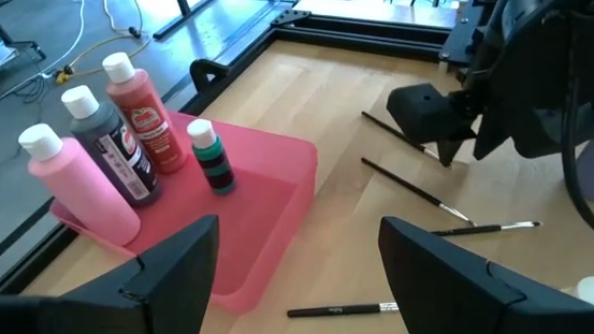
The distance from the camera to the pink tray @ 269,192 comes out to 42.6 centimetres.
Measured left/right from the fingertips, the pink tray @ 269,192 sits 0.8 centimetres left.
